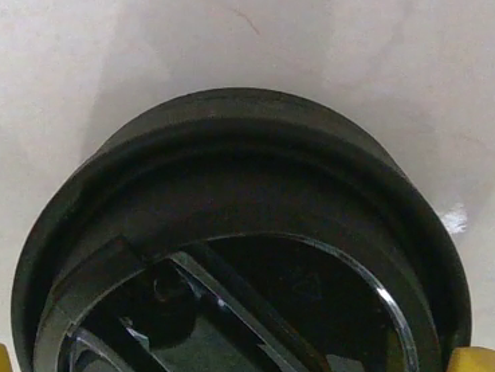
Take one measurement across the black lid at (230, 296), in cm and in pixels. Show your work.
Actual size ≈ 8.4 cm
Edges: (14, 296), (467, 296)
Size in pixels = 467 − 14 = 453 px
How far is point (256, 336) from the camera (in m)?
0.085
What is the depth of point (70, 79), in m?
0.117
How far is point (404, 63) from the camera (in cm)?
11.1
